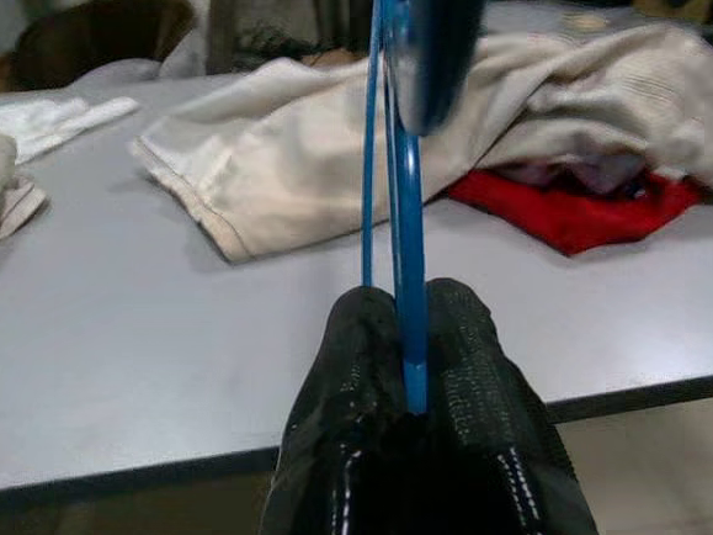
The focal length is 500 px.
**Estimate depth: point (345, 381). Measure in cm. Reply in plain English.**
Point (345, 381) has a depth from the camera of 6.2cm.

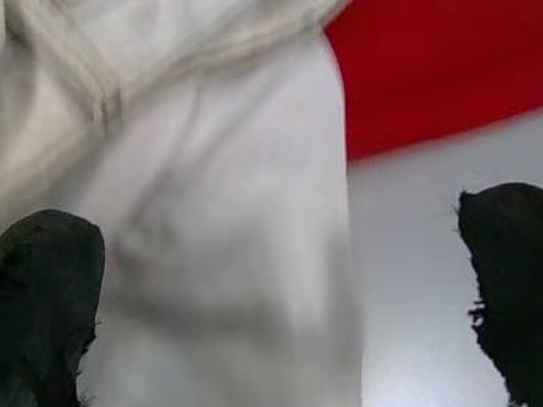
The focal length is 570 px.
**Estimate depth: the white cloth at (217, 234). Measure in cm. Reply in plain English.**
The white cloth at (217, 234) has a depth from the camera of 20.2cm.

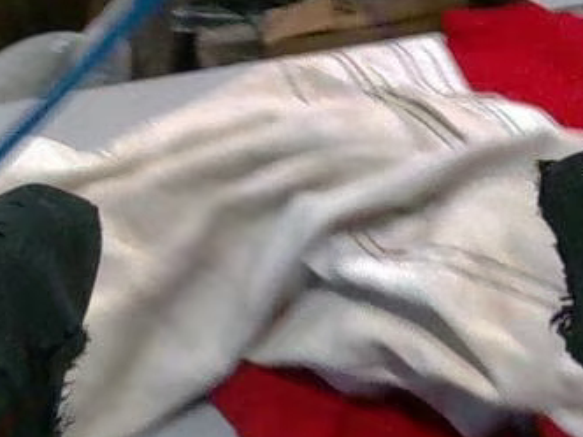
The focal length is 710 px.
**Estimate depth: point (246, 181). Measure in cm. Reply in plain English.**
Point (246, 181) has a depth from the camera of 29.5cm.

